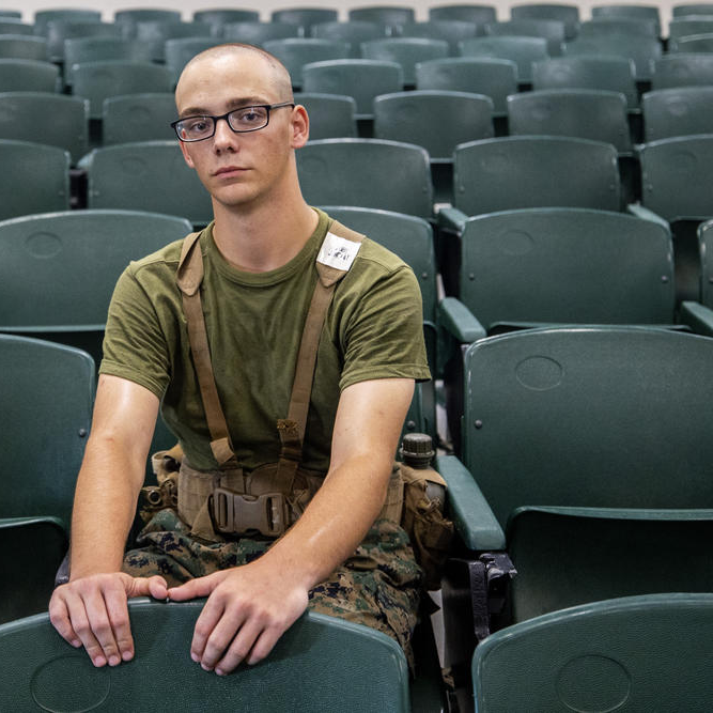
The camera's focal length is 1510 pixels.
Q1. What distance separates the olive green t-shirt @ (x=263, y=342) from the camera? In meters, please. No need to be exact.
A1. 2.10 m.

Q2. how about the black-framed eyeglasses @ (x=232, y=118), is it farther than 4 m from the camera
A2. No.

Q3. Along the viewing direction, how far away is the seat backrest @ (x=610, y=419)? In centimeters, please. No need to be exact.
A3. 235 cm.

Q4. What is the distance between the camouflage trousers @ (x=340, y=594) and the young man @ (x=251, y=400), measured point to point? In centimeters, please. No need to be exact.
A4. 32 cm.

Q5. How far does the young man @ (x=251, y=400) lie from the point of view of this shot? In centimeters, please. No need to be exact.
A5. 212 cm.

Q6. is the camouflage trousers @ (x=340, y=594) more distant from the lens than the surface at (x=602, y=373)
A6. No.

